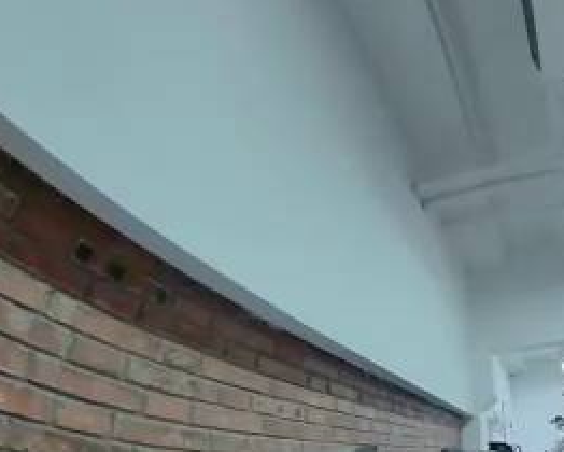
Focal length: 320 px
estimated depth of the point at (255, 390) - 88.7 cm
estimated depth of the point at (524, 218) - 257.5 cm
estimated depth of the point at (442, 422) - 204.5 cm
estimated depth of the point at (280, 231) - 96.2 cm
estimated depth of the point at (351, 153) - 148.9 cm
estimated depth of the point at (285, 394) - 96.3 cm
